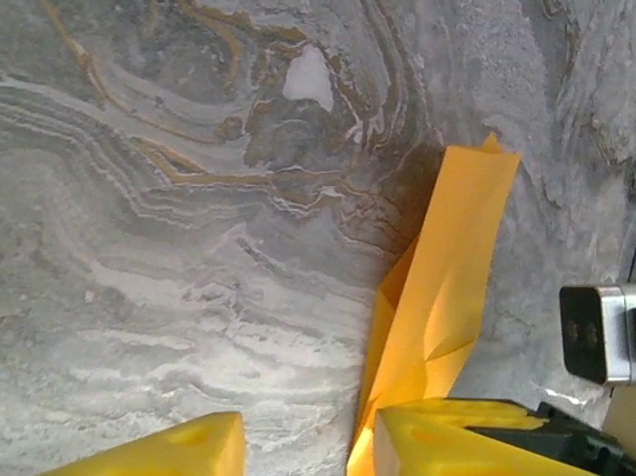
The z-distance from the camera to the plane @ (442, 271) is 225mm.
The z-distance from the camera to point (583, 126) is 326mm.
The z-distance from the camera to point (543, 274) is 328mm.
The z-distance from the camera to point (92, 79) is 115mm.
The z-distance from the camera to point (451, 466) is 70mm.
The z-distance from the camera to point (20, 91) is 105mm.
